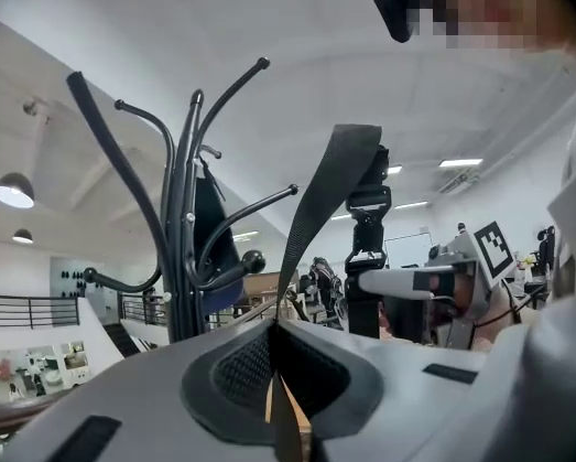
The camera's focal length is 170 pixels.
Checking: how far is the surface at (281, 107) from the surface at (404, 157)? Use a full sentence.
Measured point to point, the surface at (281, 107) and the surface at (404, 157) are 3.12 meters apart.

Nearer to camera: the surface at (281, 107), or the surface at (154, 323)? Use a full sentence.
Between the surface at (281, 107) and the surface at (154, 323), the one closer to the camera is the surface at (281, 107).

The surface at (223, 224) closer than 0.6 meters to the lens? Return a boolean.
true

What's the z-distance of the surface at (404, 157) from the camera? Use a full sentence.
The depth of the surface at (404, 157) is 3.41 meters.

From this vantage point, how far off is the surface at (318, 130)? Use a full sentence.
Looking through the camera, the surface at (318, 130) is about 2.73 meters away.

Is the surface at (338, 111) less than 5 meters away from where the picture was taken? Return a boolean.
true

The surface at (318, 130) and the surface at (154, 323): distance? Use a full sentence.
Measured in 3D, the distance from the surface at (318, 130) to the surface at (154, 323) is 6.15 meters.

